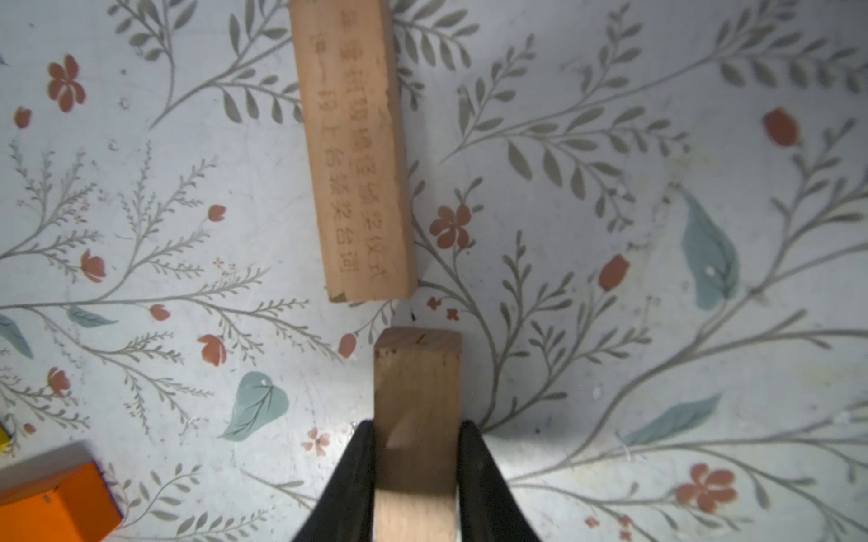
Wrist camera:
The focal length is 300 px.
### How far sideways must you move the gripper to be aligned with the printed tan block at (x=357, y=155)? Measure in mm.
About 17 mm left, I think.

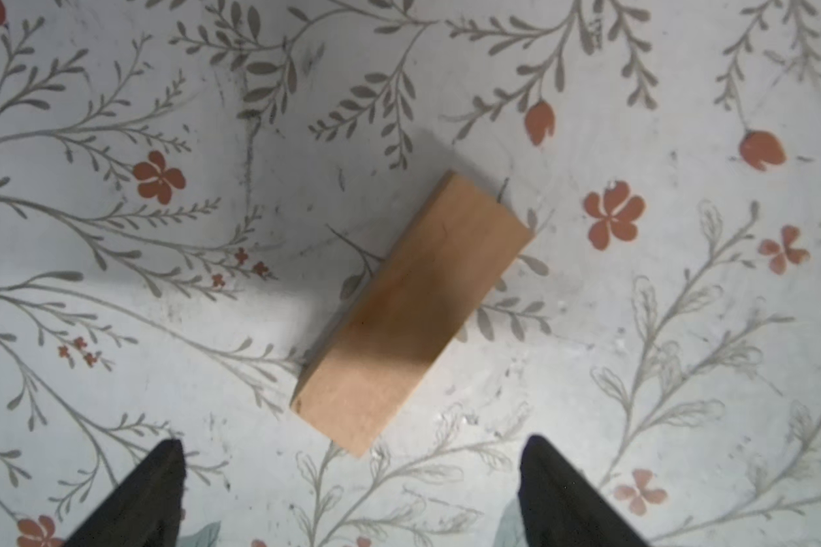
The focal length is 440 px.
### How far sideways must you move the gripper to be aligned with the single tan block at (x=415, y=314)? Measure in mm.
About 17 mm right, I think.

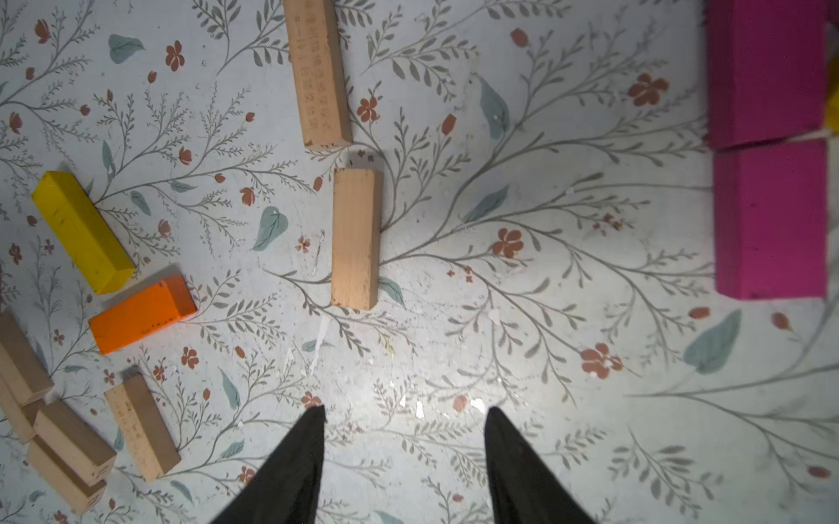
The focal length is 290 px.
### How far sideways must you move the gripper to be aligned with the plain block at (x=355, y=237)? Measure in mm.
About 30 mm left, I think.

